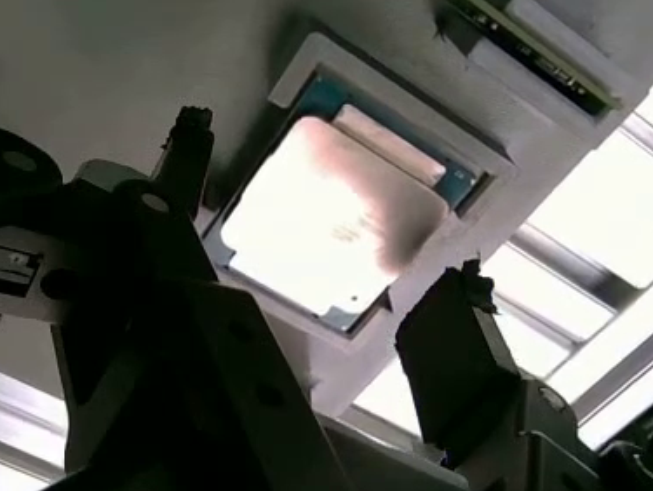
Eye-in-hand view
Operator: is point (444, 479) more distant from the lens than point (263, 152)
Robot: No.
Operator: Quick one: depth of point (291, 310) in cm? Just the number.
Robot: 17.7
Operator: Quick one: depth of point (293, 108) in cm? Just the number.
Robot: 15.3
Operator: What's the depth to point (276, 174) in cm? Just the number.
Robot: 15.5
